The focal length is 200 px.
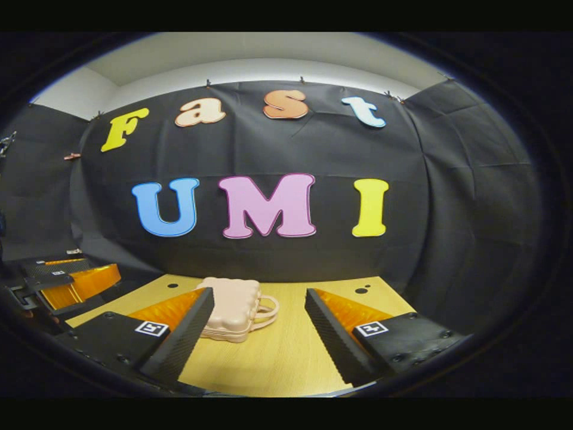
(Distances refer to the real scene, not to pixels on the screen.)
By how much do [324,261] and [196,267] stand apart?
0.588 metres

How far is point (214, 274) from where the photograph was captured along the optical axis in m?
0.796

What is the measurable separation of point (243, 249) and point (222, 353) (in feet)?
1.605

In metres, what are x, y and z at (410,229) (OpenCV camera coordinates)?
(0.641, 0.073, 0.817)

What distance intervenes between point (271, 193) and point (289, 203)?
8.8 cm

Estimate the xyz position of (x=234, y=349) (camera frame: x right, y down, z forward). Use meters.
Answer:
(-0.123, 0.423, 0.386)

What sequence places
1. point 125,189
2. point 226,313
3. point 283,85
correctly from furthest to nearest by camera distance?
1. point 283,85
2. point 125,189
3. point 226,313

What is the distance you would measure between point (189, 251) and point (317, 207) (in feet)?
1.973

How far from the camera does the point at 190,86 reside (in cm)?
75.8

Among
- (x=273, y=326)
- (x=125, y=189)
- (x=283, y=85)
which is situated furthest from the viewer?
(x=283, y=85)

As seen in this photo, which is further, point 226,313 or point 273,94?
point 273,94

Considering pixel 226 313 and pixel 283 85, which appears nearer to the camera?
pixel 226 313

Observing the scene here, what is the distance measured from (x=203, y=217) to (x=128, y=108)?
947 millimetres

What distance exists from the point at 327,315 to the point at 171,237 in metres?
0.829

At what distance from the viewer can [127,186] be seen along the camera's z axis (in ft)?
2.222

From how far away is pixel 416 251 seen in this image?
2.751 ft

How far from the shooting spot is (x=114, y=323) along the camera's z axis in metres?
0.050

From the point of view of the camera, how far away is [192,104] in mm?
722

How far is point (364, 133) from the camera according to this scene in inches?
31.03

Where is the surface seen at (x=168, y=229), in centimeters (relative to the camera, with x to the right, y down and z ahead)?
(-51.4, 6.8, 71.2)

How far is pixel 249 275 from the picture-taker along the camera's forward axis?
0.803 metres

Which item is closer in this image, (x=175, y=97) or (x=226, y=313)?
(x=226, y=313)

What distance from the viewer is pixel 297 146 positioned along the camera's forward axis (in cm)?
76.6
